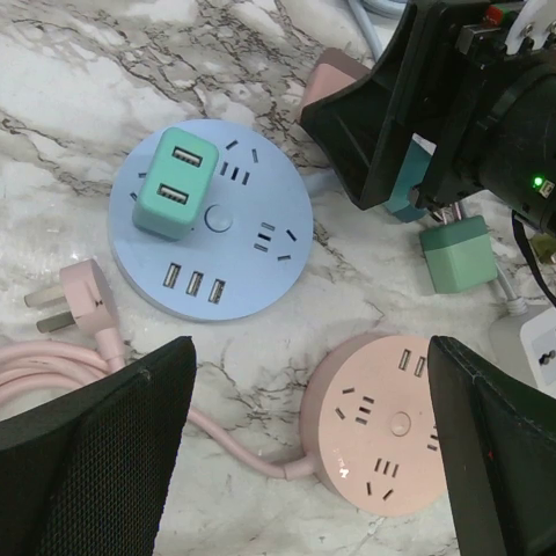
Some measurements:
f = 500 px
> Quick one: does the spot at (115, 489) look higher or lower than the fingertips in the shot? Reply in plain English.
In the shot, the spot at (115, 489) appears lower than the fingertips.
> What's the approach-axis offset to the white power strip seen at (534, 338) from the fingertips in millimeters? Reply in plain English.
About 111 mm along the axis.
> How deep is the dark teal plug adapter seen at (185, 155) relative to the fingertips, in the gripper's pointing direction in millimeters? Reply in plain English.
103 mm ahead.
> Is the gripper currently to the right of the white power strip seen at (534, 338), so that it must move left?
no
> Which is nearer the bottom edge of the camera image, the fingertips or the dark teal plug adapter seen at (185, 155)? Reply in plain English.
The fingertips are nearer the bottom of the camera image than the dark teal plug adapter seen at (185, 155).
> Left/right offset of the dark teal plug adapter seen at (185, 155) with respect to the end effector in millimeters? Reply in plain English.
Should be 57 mm left.
